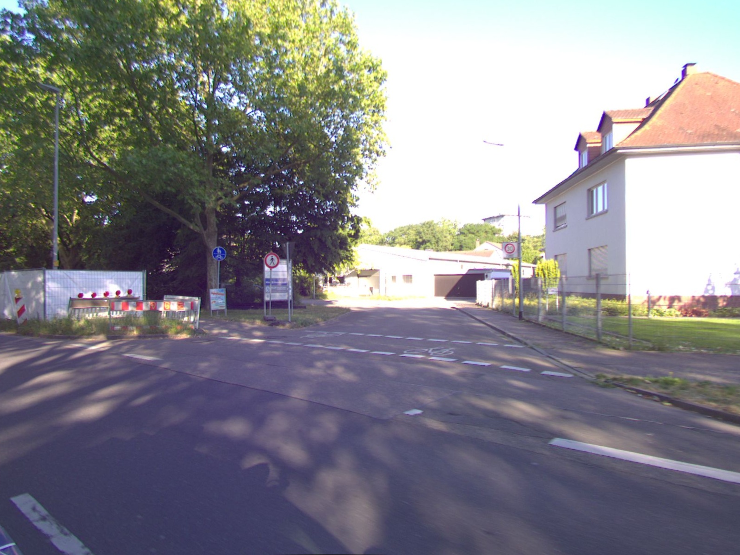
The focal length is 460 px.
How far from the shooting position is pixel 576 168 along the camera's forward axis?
1160 inches

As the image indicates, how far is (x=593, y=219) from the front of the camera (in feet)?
80.4

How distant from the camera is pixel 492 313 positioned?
21.1 m

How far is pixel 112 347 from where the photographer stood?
10.6m

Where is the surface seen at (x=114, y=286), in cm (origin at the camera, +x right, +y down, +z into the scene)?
(-962, 34, 1664)

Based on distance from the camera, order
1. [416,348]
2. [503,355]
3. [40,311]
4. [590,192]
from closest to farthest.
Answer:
[503,355] < [416,348] < [40,311] < [590,192]

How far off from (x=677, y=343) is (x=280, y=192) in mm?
18868

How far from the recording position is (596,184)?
24.5 metres

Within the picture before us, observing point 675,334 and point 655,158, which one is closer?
point 675,334

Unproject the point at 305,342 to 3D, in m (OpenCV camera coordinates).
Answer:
(-1.63, 1.58, 11.42)

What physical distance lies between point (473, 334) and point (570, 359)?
173 inches

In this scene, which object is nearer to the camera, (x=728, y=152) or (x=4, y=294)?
(x=4, y=294)

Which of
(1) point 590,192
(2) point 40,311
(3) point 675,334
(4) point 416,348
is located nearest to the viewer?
(4) point 416,348

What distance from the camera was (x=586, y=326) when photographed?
1388 centimetres

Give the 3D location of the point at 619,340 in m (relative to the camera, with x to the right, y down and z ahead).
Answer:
(5.35, 1.33, 10.42)

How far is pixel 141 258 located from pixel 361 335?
27.8 metres

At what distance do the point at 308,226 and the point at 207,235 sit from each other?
5.93m

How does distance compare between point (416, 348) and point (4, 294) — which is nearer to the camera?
point (416, 348)

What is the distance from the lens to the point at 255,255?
2622 centimetres

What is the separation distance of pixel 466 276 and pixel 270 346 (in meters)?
31.8

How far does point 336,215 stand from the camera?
90.9 feet

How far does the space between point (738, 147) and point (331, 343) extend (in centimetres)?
2004

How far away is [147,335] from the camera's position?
13.3 m
